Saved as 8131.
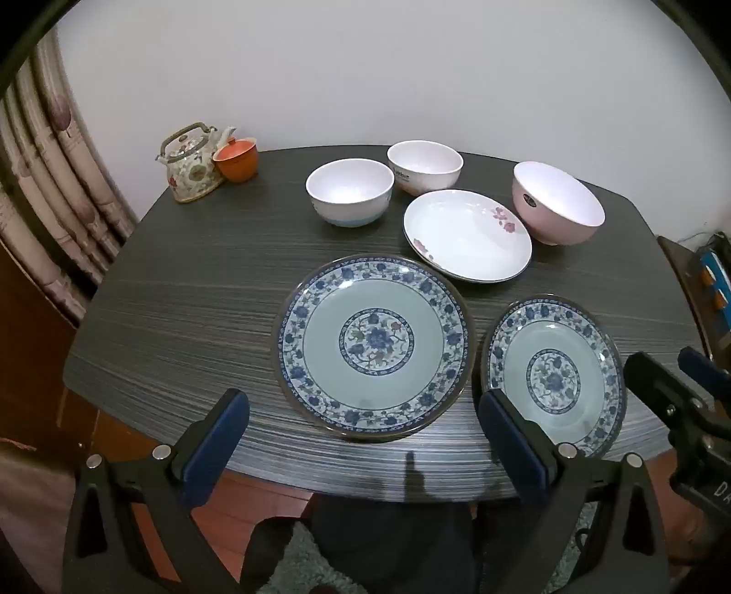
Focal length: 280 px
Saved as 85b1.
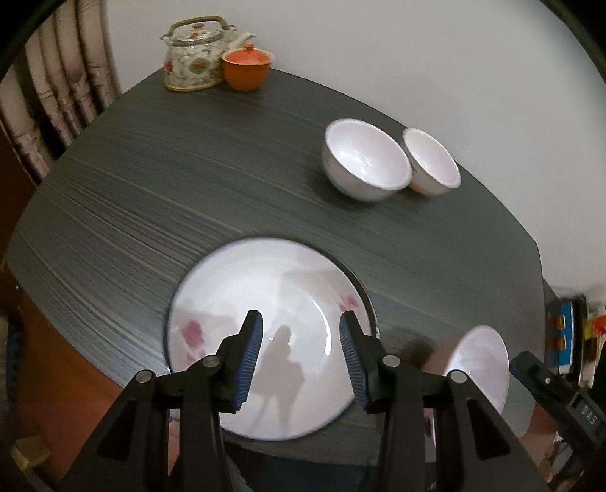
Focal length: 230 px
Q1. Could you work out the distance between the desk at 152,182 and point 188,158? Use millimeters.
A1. ~53 mm

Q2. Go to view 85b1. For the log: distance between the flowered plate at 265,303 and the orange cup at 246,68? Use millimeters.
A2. ~331 mm

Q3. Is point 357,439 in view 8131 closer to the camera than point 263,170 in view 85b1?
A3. yep

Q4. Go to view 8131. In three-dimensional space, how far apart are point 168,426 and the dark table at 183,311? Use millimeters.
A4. ~148 mm

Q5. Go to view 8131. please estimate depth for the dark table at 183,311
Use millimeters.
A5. ~308 mm

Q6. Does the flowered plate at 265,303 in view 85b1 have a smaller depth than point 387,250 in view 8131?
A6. yep

